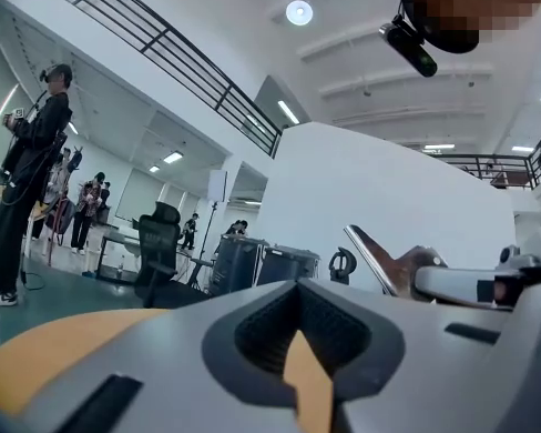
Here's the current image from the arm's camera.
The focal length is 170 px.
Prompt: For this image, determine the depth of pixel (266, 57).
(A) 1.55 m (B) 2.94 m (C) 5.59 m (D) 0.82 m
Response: B

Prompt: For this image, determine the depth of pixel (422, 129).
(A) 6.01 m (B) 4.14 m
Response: B

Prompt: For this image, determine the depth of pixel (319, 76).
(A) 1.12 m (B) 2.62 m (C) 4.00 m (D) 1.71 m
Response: C

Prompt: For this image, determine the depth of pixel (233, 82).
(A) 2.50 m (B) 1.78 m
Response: A

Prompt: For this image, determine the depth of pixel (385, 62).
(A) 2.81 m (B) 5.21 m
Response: A

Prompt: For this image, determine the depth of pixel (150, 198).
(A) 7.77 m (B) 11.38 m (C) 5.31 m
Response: C

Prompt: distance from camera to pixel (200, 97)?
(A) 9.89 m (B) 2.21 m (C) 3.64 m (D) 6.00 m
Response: B

